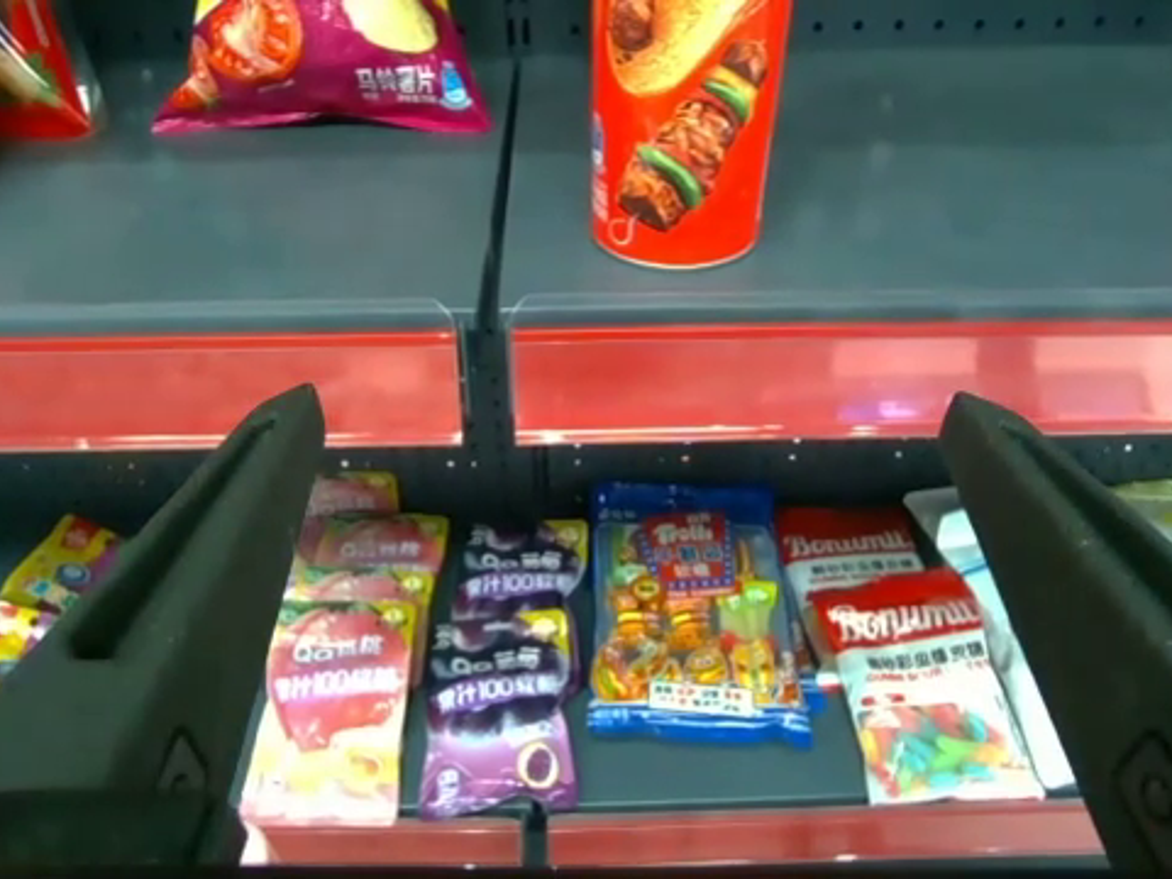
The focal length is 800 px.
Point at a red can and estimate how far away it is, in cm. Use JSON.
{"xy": [689, 52], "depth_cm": 24.1}
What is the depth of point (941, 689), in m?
0.585
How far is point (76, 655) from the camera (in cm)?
7.7
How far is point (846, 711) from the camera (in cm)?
59.7
